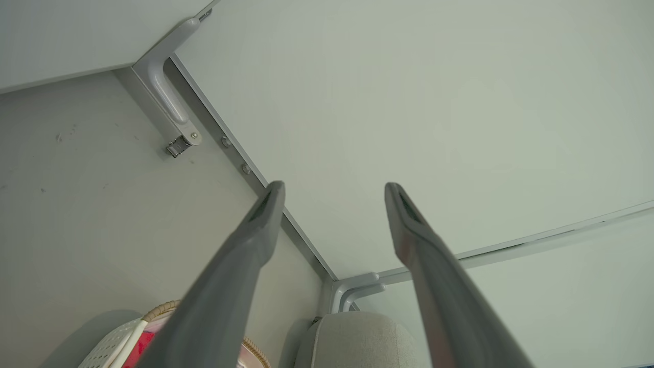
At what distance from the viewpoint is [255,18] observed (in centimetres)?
50.3

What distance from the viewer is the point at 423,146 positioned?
601mm

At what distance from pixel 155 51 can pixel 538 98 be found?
740mm

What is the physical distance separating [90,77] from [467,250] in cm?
101.2

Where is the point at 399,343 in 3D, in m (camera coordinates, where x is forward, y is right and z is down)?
(0.572, 0.168, 0.382)

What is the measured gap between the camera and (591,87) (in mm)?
456

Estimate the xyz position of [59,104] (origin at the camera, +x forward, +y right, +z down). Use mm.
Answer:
(392, -443, -122)

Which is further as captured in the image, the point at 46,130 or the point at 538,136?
the point at 538,136

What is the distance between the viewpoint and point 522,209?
64.5 cm

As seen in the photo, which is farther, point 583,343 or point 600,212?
point 583,343

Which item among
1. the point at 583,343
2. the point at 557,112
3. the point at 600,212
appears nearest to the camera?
the point at 557,112

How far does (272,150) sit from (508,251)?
2.422ft

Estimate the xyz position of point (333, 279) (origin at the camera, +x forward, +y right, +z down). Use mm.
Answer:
(921, 25, 374)

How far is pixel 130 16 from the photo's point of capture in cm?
31.6

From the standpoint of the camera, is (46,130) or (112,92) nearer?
(46,130)

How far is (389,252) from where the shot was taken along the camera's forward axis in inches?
31.87

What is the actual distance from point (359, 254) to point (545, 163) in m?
0.557

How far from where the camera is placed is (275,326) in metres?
0.660

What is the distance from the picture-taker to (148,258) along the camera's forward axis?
0.446 m

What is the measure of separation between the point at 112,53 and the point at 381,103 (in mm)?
494

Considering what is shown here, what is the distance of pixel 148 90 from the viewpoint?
0.481 metres

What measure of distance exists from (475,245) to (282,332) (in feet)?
1.996

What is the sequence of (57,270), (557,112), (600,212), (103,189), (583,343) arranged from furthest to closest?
1. (583,343)
2. (600,212)
3. (557,112)
4. (103,189)
5. (57,270)
